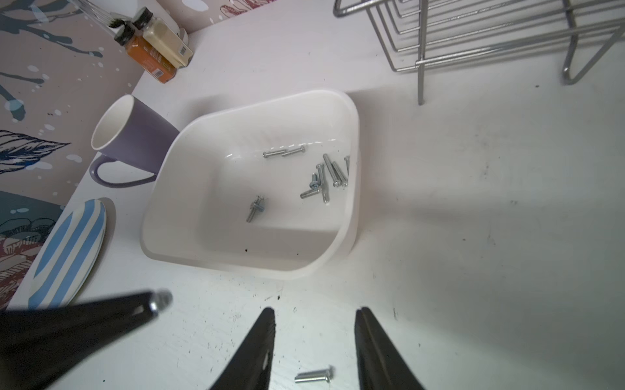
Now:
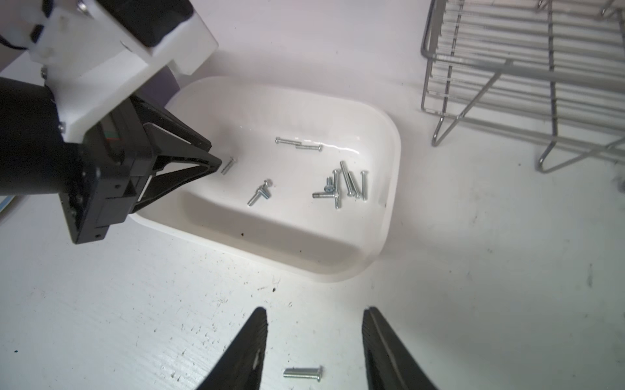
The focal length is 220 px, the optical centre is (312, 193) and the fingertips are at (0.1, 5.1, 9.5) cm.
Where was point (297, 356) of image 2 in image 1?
[307, 362]
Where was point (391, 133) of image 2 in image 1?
[349, 109]
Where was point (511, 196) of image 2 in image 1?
[530, 127]
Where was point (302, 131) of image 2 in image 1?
[279, 139]
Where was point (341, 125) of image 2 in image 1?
[310, 119]
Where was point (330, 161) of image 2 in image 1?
[314, 157]
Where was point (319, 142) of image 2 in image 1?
[302, 143]
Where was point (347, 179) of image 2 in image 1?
[331, 170]
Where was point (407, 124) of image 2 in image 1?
[387, 93]
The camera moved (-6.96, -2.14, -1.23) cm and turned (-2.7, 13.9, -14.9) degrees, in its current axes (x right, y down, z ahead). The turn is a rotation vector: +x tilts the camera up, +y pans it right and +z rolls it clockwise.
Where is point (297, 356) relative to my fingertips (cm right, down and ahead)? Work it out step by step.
In image 1: (307, 362)
Lens distortion: small
With the camera's turn undone = (307, 362) rotated by (2.7, -13.9, 14.9) degrees = (210, 342)
Disparity in x = 210 - 297 = -87 px
Pixels from centre = 210 - 312 = -102 px
Depth = (focal length × move right - pixels from centre × move ahead) / disparity = (220 × (-6.96) - (-102) × (-1.23)) / (-87) = (-1531.2 - 125.46) / (-87) = -1656.66 / (-87) = 19.0 cm
Right of the camera ≈ -1.3 cm
Down from the camera ≈ 13.2 cm
Offset = (right, down, depth) - fingertips = (-1.3, 13.2, 19.0) - (0.1, 5.1, 9.5) = (-1.4, 8.1, 9.5) cm
Would closing now pinch that exact spot? no
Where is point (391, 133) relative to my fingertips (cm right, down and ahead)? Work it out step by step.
In image 1: (349, 109)
Lens distortion: small
With the camera's turn undone = (349, 109) rotated by (2.7, -13.9, 14.9) degrees = (318, 105)
Disparity in x = 318 - 391 = -73 px
Pixels from centre = 318 - 312 = 6 px
Depth = (focal length × move right - pixels from centre × move ahead) / disparity = (220 × (-6.96) - 6 × (-1.23)) / (-73) = (-1531.2 - (-7.38)) / (-73) = -1523.82 / (-73) = 20.9 cm
Right of the camera ≈ 7.4 cm
Down from the camera ≈ -5.3 cm
Offset = (right, down, depth) - fingertips = (7.4, -5.3, 20.9) - (0.1, 5.1, 9.5) = (7.3, -10.4, 11.4) cm
Would closing now pinch that exact spot? no
